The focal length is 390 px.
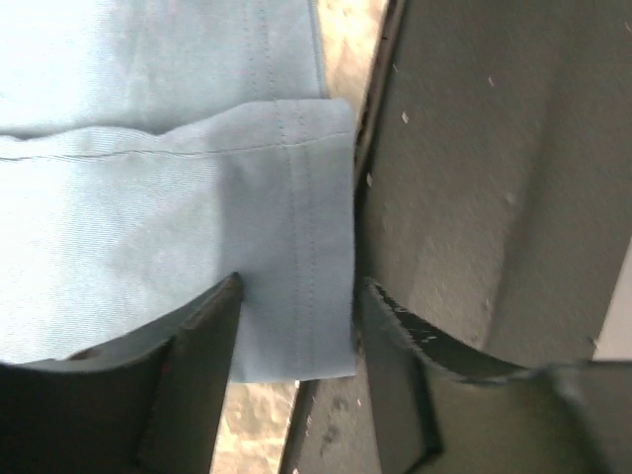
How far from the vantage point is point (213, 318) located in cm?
10.7

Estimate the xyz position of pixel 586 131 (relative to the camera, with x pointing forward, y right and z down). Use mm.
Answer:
(153, 109, -43)

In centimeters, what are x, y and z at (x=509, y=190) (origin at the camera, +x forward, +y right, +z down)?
(15.4, 7.8, -2.0)

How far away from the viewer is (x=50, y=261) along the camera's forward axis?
0.480 ft

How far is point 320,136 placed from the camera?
0.469 ft

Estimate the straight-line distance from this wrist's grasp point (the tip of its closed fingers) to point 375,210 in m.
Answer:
0.042

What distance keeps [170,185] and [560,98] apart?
155 mm

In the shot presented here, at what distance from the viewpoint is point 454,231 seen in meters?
0.155

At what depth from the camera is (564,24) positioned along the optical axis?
147mm

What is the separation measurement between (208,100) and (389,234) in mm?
86

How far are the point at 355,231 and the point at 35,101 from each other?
12.7 cm

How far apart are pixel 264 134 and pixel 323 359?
91mm

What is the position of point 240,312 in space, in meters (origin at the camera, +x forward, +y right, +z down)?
(0.148, -0.028, 0.028)

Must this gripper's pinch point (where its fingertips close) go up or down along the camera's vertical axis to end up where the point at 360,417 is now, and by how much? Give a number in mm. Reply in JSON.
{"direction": "down", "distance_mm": 59}

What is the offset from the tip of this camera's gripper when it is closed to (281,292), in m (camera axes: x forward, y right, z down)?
(0.002, -0.007, 0.003)

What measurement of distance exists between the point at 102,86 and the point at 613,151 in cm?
20.1

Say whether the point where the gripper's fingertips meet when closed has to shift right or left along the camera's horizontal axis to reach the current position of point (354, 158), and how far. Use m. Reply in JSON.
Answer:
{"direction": "right", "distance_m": 0.021}

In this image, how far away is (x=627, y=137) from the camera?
0.509 feet

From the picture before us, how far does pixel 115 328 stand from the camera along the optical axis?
0.151m

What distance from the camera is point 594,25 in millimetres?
147

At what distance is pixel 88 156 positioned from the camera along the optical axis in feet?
0.466

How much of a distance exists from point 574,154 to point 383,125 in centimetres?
7.9

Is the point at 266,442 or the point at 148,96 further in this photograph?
the point at 266,442

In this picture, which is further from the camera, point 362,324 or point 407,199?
point 407,199

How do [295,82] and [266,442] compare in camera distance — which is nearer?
[295,82]
